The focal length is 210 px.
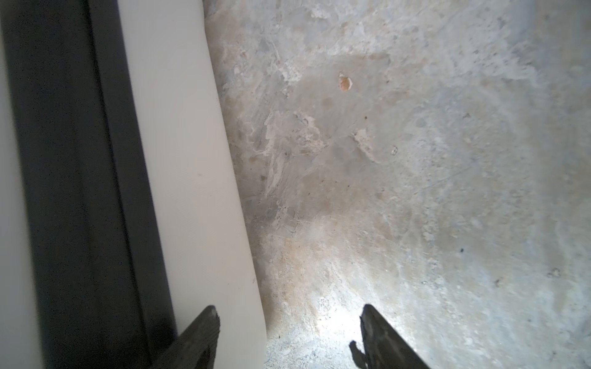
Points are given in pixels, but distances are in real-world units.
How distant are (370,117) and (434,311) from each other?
12.0cm

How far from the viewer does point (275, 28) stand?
160mm

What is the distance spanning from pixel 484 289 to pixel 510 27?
130 mm

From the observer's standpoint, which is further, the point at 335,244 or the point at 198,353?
the point at 335,244

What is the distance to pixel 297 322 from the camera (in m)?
0.16

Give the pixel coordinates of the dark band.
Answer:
(80, 191)

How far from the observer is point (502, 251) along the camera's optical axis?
112 mm

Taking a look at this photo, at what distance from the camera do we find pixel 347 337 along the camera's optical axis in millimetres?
148

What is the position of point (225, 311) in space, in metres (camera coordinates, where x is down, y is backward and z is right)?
(0.062, -0.123, -0.035)

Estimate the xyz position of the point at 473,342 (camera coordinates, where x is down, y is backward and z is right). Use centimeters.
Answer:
(7.7, -11.8, 10.9)

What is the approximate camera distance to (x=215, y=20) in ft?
0.60

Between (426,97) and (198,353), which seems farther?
(426,97)

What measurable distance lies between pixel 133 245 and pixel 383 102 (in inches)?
5.95

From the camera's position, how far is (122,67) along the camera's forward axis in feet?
0.29

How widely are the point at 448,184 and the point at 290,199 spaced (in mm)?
100

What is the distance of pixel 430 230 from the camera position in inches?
4.91

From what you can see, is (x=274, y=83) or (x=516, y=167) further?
(x=274, y=83)

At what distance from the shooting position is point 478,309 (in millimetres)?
117
